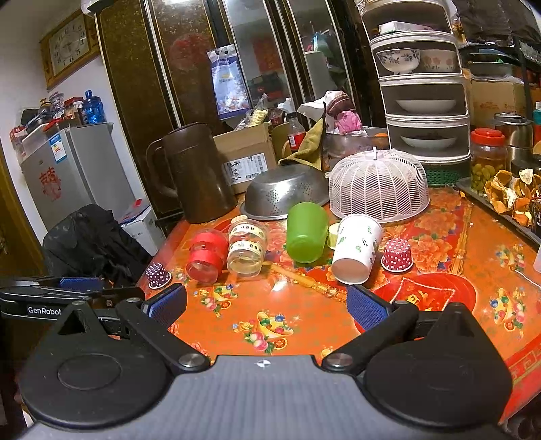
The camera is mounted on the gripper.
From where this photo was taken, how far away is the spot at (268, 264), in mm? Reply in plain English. Relative to the camera, the spot at (268, 264) sits at a depth of 411 millimetres.
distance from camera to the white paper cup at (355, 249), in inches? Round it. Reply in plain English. The distance between the lens and the white paper cup at (355, 249) is 12 inches.
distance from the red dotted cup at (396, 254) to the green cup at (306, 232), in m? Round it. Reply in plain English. The red dotted cup at (396, 254) and the green cup at (306, 232) sit about 0.13 metres from each other.
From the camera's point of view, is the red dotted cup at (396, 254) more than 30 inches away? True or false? False
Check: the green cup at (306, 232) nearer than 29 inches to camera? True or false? True
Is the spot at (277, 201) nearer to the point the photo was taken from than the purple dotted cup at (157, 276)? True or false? False
